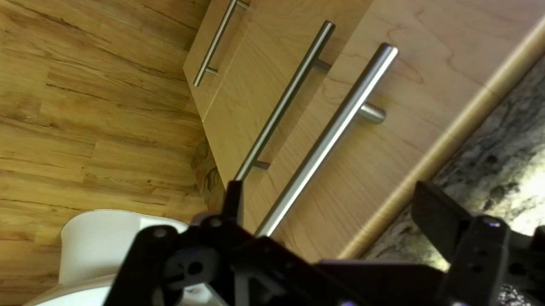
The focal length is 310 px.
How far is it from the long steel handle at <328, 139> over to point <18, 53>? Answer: 871 millimetres.
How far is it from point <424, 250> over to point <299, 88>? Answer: 207 millimetres.
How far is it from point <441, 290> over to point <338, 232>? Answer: 152 millimetres.
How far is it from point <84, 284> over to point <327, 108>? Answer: 877 millimetres.
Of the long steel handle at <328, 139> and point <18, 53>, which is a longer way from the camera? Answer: Point <18, 53>.
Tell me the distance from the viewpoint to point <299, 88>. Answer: 335 millimetres.
